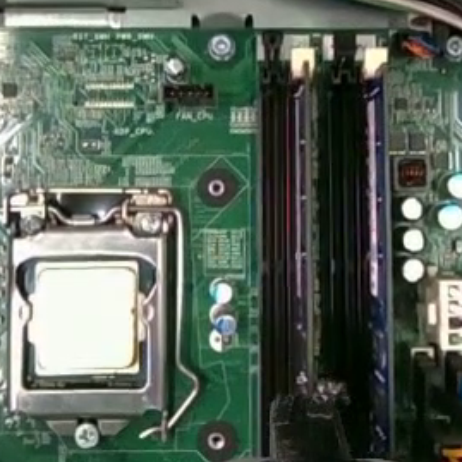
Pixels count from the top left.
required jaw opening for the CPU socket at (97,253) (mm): 46
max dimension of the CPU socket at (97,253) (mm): 67
